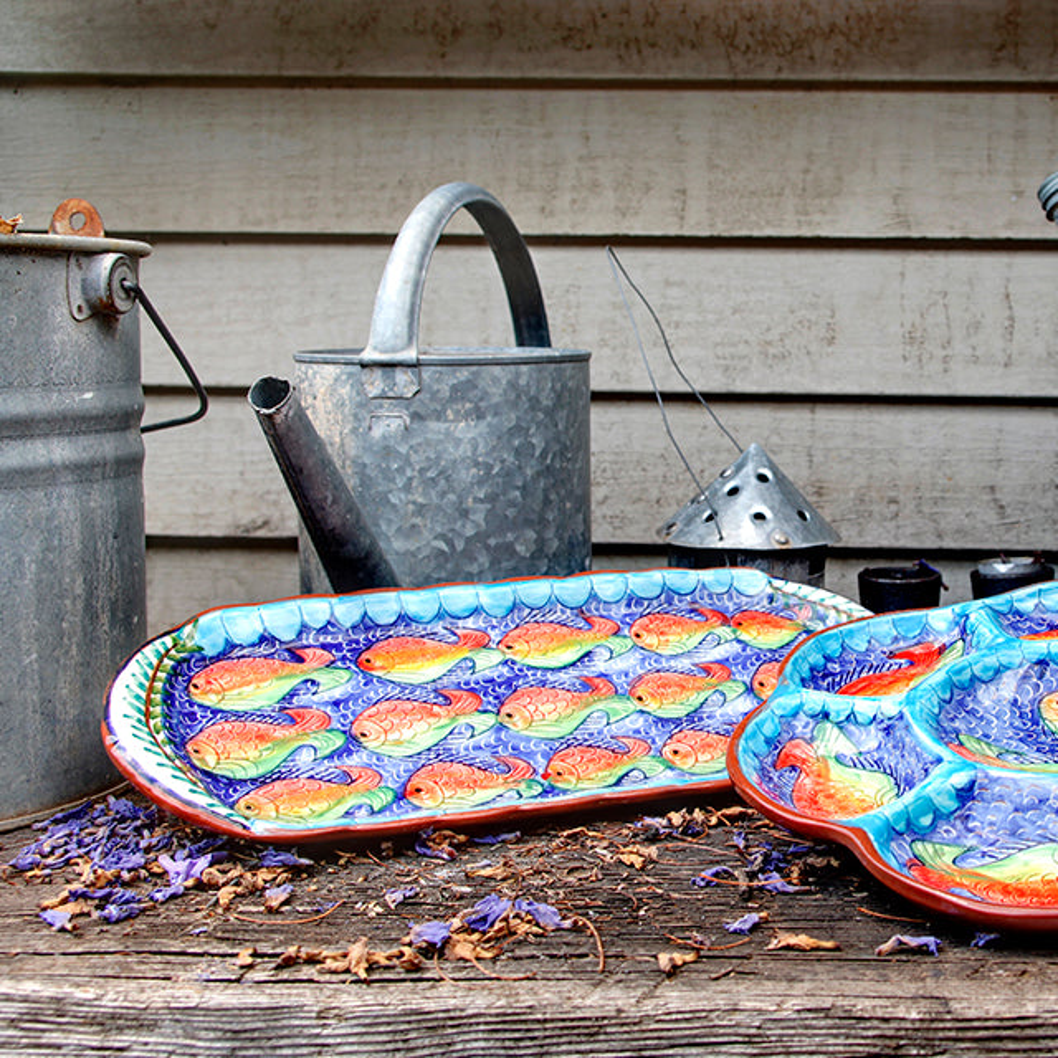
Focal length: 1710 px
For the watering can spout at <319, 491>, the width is 3.5 centimetres.
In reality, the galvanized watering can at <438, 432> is 23.3 centimetres wide.
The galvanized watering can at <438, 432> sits 113.9 centimetres from the camera.
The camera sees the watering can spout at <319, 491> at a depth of 106.6 centimetres.
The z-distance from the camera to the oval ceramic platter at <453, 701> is 102.5 centimetres.
